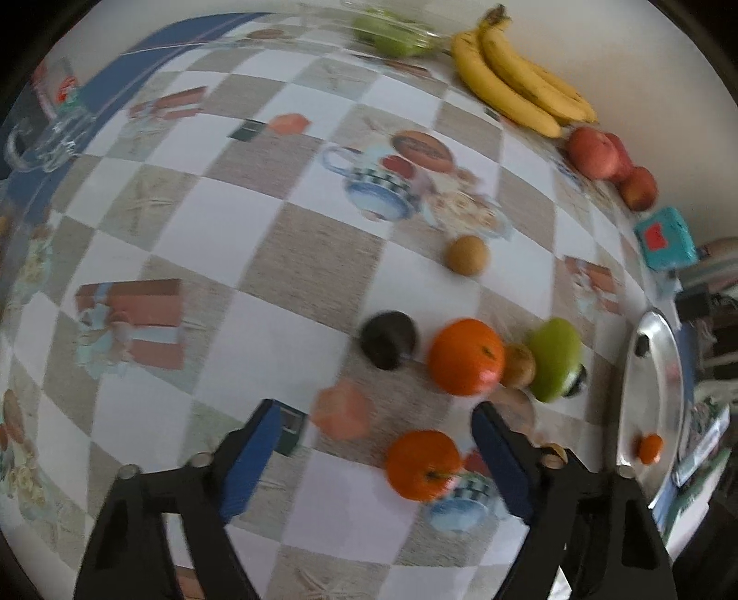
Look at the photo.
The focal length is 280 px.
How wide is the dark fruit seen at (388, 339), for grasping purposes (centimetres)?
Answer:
2.9
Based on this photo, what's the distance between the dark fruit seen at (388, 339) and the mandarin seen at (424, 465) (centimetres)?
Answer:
6.1
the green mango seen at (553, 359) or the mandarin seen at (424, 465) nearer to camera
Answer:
mandarin
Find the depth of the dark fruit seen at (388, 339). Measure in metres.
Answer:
0.130
